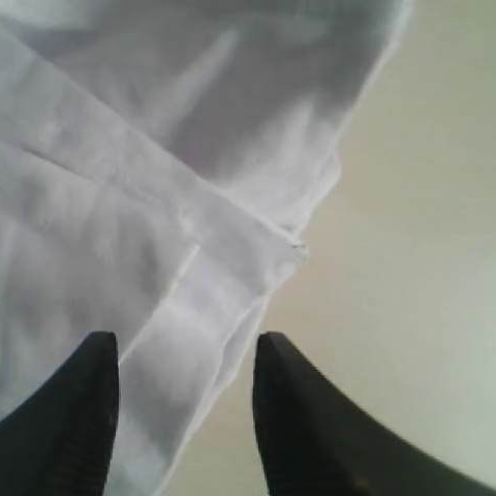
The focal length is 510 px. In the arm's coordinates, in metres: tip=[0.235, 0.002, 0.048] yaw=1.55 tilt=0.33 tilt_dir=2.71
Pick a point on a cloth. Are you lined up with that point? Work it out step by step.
Cloth: at (79, 167)
Going straight down, the gripper lands at: (166, 320)
Error right in the image ≈ -0.029 m
Error up in the image ≈ 0.049 m
Image right, in the arm's axes = (cos(yaw), sin(yaw)) = (cos(1.55), sin(1.55)) = (0.021, 1.000)
Image up, in the arm's axes = (-sin(yaw), cos(yaw)) = (-1.000, 0.021)
Move = error right × image right + error up × image up = -0.029 × (0.021, 1.000) + 0.049 × (-1.000, 0.021) = (-0.050, -0.028) m
Goal = tip + move = (0.235, 0.002) + (-0.050, -0.028) = (0.185, -0.026) m
Distance to move = √((-0.050)² + (-0.028)²) = 0.057 m
Lined up (within 0.02 m)? 0.057 ≥ 0.02, so no
